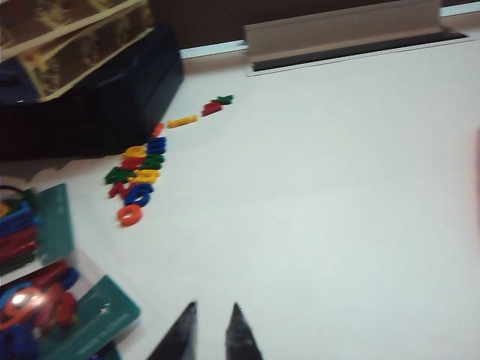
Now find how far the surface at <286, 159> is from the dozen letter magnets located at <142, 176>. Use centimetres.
It comes to 15.6 centimetres.
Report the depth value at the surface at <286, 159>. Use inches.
The depth is 14.2 inches.
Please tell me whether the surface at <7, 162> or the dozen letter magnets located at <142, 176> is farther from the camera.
The surface at <7, 162> sits farther back.
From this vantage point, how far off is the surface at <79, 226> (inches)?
Roughly 12.6 inches.
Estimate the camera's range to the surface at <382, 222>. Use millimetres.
Approximately 273 millimetres.
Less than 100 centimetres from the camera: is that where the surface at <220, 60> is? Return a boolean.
true
